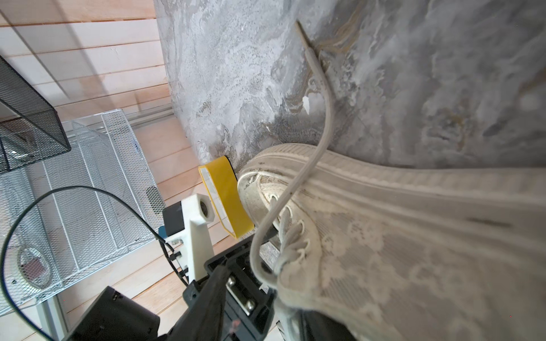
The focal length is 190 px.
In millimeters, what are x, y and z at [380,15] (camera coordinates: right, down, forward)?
(55, -66, 88)

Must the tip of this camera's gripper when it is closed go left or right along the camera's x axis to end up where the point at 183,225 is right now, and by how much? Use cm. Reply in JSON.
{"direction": "left", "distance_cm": 8.4}

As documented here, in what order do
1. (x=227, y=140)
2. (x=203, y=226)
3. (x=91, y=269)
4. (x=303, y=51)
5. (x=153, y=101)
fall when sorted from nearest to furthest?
(x=303, y=51) < (x=203, y=226) < (x=227, y=140) < (x=91, y=269) < (x=153, y=101)

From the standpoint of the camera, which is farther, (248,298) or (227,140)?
(227,140)

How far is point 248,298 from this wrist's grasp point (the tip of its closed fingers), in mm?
53

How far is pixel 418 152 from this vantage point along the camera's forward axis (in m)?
0.097

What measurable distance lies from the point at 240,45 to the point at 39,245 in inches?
24.03

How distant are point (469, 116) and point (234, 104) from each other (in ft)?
0.712

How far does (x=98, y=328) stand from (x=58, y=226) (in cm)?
48.3

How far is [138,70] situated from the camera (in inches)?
19.66

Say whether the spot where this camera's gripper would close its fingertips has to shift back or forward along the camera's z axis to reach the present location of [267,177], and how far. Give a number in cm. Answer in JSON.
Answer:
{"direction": "forward", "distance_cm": 6.8}

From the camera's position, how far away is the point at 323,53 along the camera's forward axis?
11.9 cm

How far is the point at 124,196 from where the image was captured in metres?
0.489

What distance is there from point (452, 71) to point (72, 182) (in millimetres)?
664

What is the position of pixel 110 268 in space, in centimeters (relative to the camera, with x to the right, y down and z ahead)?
(-38.5, 24.0, 48.4)

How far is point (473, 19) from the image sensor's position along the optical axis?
2.66 inches

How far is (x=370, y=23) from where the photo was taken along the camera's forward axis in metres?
0.093

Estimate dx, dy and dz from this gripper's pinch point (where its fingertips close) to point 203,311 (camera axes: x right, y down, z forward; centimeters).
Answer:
(-2.1, -0.4, -2.9)

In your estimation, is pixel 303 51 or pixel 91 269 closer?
pixel 303 51

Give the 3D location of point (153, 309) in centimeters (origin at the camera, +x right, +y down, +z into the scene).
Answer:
(-27.8, 34.0, 49.0)

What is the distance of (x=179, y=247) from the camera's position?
0.210 meters

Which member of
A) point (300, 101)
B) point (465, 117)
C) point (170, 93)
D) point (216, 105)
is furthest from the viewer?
point (170, 93)

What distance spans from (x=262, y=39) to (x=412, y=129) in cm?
12.8

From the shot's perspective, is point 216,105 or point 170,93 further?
point 170,93

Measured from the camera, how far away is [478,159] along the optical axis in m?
0.080

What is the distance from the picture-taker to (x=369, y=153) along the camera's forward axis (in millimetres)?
119
